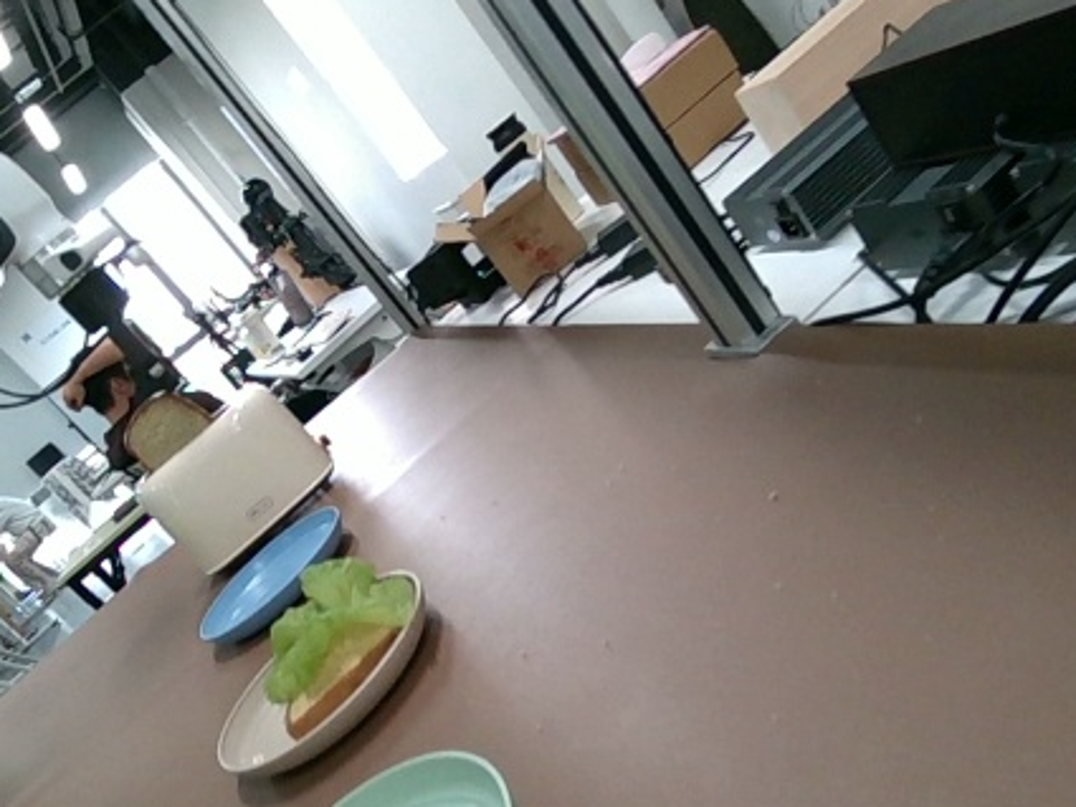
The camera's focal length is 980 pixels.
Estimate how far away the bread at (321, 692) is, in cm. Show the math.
Real size: about 10.0 cm
Edge pixels: (286, 728), (386, 627)
Size in the image = sqrt((386 - 286)^2 + (728 - 627)^2) = 142 px
Depth = focal length * real size / size in the image = 980 * 10.0 / 142 = 69.0 cm
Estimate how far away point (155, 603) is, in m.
1.497
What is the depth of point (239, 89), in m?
1.652
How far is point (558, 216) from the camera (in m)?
1.449
